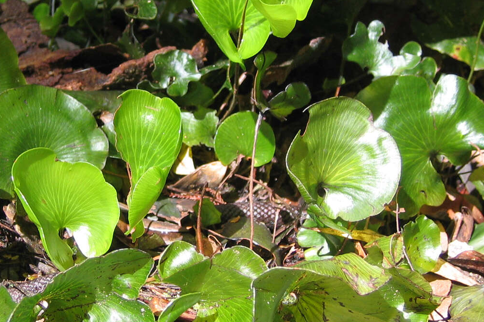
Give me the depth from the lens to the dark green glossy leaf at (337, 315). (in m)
0.330 meters
